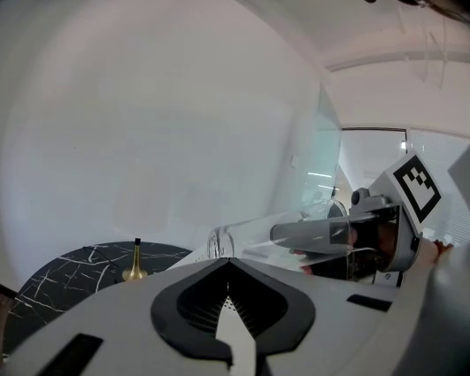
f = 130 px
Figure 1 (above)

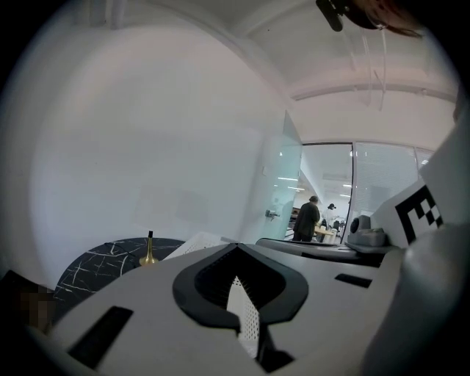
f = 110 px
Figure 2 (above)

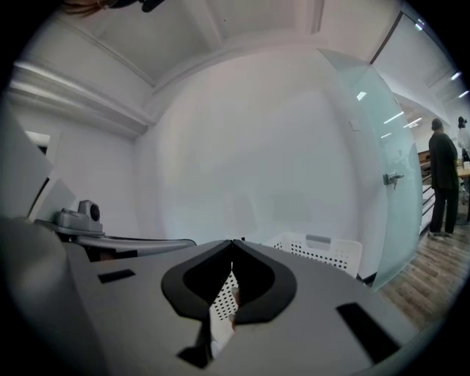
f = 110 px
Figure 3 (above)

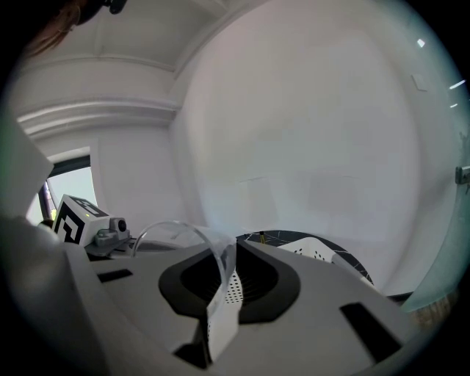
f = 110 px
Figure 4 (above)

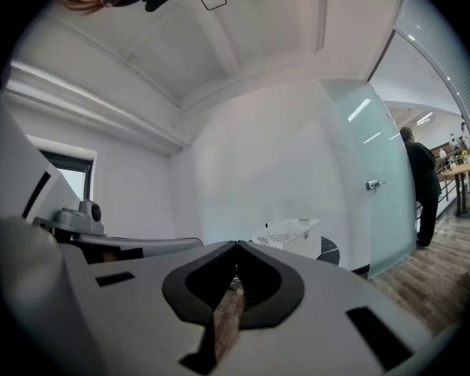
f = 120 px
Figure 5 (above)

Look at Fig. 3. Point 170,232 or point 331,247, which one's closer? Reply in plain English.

Out of point 331,247 and point 170,232, closest to the camera is point 331,247.

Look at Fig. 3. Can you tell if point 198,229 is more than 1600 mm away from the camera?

no

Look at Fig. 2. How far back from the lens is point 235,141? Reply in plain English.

From where the picture was taken, point 235,141 is about 899 mm away.

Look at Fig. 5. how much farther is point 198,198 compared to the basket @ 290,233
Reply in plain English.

Seen from the camera, point 198,198 lies further off than the basket @ 290,233 by about 730 mm.

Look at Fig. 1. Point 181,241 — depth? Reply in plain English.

Point 181,241 is at a depth of 654 mm.

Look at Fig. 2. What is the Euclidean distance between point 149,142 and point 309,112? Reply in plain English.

Measured in 3D, the distance from point 149,142 to point 309,112 is 2675 mm.

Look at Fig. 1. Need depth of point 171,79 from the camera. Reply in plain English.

Along the camera's viewing axis, point 171,79 is 492 mm out.

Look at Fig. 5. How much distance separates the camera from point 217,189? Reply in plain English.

From where the picture was taken, point 217,189 is about 1398 mm away.

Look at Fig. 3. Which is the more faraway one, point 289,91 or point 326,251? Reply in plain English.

Comparing point 326,251 and point 289,91, the more distant object is point 289,91.

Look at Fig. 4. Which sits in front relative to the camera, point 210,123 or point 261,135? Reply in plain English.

Looking at point 210,123 and point 261,135, the camera sits closer to point 261,135.

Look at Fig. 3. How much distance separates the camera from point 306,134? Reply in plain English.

The scene depth at point 306,134 is 656 mm.

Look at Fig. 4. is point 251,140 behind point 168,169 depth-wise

no

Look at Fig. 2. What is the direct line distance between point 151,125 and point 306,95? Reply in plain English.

The Euclidean distance from point 151,125 to point 306,95 measures 2772 mm.

